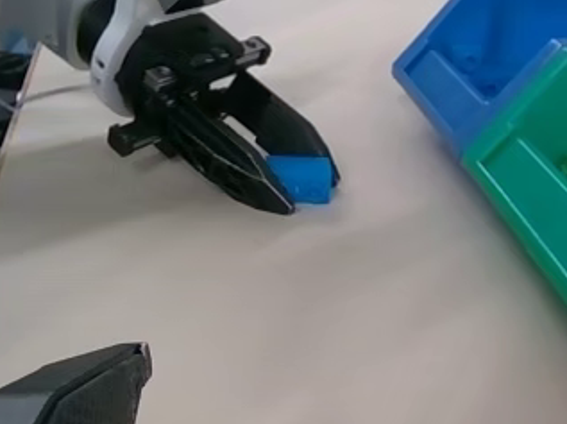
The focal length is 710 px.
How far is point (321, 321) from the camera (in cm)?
26.2
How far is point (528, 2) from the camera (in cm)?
39.9
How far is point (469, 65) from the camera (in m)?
0.397
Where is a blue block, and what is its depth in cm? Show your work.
Position in the image: (304, 179)
Edges: (278, 180), (331, 180)
Size in pixels = 331 − 278 = 53 px
Physical size ≈ 2.5 cm
Depth = focal length × physical size / size in pixels = 710 × 2.5 / 53 = 33.5 cm
